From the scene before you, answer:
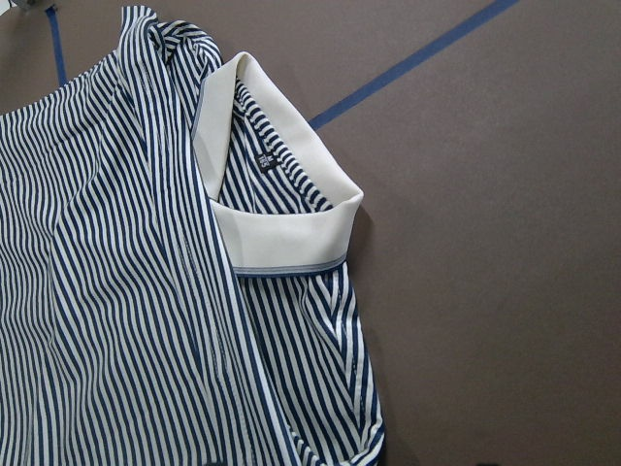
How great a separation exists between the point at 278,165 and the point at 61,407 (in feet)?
0.740

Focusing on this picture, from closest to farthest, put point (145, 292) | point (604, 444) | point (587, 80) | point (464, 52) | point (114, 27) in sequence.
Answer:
point (604, 444), point (587, 80), point (464, 52), point (145, 292), point (114, 27)

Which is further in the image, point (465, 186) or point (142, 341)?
point (142, 341)

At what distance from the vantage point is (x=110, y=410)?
293 mm

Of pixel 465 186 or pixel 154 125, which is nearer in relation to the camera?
pixel 465 186

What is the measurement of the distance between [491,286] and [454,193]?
0.187 feet

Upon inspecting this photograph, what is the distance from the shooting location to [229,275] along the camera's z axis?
0.912 feet

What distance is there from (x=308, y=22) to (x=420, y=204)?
182mm

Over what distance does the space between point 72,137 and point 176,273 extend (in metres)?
0.196

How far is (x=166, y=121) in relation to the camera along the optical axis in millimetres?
359

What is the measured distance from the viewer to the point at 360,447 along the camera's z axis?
229 mm

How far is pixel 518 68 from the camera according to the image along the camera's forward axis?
0.267 m

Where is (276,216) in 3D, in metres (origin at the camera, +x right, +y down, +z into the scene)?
(-0.023, -0.010, 0.285)

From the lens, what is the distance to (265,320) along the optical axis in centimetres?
27.5

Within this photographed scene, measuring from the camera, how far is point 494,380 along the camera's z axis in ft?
0.714

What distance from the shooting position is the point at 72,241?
35.4cm

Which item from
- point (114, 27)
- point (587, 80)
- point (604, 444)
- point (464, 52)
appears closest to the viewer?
point (604, 444)

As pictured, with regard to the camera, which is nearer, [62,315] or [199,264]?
[199,264]

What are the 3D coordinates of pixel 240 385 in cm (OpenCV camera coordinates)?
(-4.1, 8.8, 25.6)

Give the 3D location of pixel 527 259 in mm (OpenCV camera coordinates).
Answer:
(110, 14, 230)

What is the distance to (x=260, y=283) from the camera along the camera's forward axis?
28.2 cm

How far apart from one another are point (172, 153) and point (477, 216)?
0.740 ft

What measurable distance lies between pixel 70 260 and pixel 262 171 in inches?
6.73
